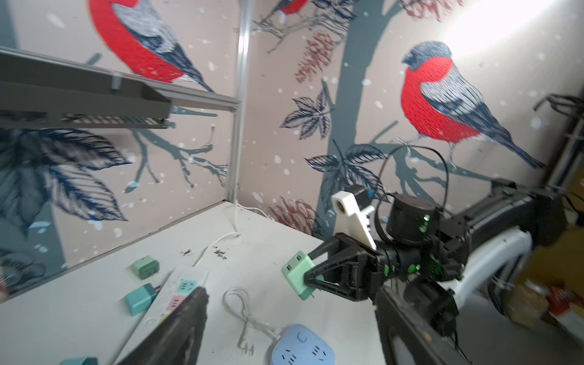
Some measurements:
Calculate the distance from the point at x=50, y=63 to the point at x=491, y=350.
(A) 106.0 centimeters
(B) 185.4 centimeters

A

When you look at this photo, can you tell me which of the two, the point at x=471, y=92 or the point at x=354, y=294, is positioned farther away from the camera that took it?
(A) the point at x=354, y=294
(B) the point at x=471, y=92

B

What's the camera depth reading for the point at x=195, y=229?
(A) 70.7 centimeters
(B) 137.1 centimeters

A

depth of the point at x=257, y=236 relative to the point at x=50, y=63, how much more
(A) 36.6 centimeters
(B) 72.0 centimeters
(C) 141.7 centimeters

A

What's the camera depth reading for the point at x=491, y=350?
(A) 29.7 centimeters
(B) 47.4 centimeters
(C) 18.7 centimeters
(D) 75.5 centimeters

B

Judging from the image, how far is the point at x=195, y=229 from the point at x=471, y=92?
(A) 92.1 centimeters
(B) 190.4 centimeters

A

